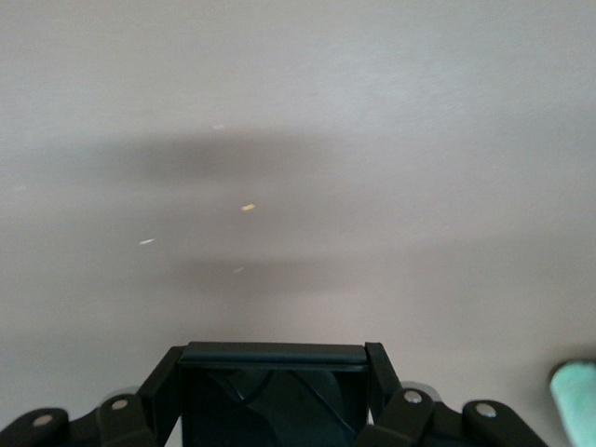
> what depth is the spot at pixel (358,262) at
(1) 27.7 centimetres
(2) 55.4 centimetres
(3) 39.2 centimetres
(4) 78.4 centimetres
(1) 27.7 centimetres
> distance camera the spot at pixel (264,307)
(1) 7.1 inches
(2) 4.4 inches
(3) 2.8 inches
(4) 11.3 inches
(4) 11.3 inches
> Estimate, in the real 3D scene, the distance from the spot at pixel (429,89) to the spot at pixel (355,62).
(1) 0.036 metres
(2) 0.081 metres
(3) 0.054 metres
(3) 0.054 metres
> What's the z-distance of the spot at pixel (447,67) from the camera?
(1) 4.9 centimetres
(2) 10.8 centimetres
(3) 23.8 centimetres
(3) 23.8 centimetres
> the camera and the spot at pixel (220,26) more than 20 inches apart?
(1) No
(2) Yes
(1) No
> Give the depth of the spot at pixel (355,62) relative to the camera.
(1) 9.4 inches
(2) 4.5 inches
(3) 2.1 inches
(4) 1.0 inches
(1) 9.4 inches
